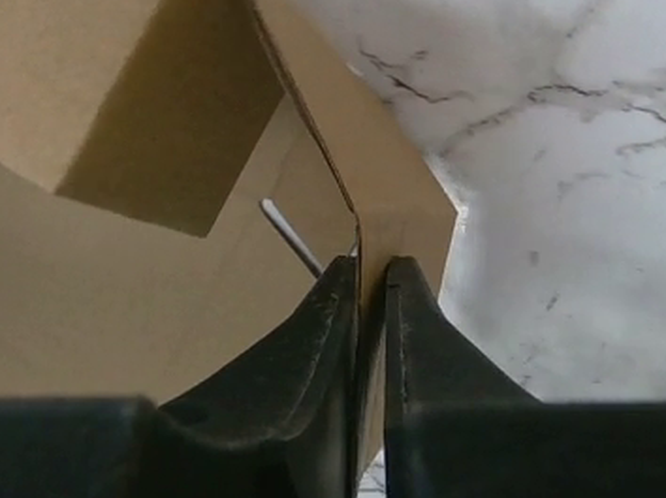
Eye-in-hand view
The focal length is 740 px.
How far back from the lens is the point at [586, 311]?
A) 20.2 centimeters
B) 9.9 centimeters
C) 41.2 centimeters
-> A
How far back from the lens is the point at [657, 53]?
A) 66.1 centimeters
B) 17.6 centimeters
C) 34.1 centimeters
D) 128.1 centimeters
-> B
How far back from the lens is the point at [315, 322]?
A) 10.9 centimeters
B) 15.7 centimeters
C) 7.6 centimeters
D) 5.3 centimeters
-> A
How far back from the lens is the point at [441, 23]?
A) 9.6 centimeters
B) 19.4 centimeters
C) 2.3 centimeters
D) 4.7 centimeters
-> B
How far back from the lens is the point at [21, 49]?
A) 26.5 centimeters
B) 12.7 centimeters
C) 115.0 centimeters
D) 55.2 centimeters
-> B
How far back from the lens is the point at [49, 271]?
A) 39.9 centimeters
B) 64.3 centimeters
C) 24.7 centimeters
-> C
